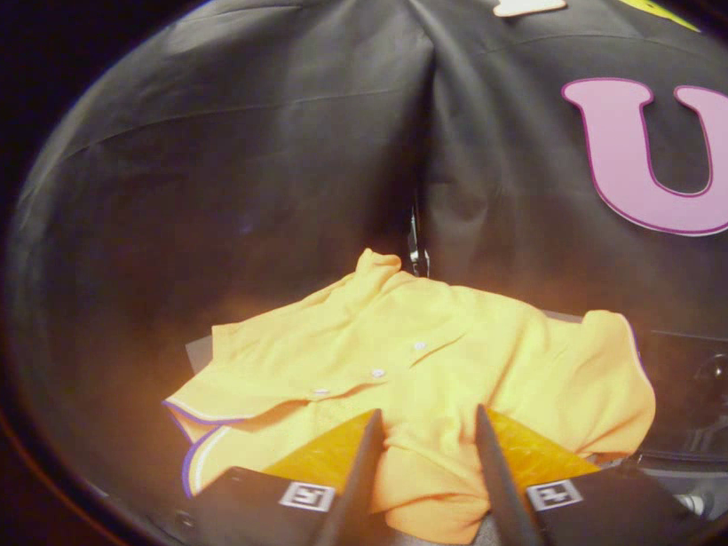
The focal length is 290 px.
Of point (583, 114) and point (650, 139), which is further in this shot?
point (583, 114)

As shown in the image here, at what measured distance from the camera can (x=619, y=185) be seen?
11.66 inches

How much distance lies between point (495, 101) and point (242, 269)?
533 mm

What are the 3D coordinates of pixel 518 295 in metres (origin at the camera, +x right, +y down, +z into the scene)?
(0.310, 0.048, 0.525)

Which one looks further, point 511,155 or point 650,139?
point 511,155

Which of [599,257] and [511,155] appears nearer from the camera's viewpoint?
[599,257]

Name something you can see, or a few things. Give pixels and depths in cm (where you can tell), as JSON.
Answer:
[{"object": "small metal clip", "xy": [417, 248], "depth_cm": 60.2}, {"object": "yellow-orange shirt", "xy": [431, 359]}]

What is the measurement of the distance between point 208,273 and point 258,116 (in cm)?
26.8

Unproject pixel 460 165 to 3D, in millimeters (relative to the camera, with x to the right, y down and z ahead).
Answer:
(166, -235, 491)

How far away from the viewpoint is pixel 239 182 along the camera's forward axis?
377 millimetres

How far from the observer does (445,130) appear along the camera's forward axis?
1.549 feet

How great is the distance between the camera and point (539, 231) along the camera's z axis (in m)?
0.45

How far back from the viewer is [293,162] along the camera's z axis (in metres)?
0.40

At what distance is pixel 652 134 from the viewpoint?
0.688ft

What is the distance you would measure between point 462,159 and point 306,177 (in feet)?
0.93

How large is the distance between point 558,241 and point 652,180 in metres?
0.22

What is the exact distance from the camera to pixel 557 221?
0.41 m

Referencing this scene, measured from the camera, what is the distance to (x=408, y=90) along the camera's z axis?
0.42m
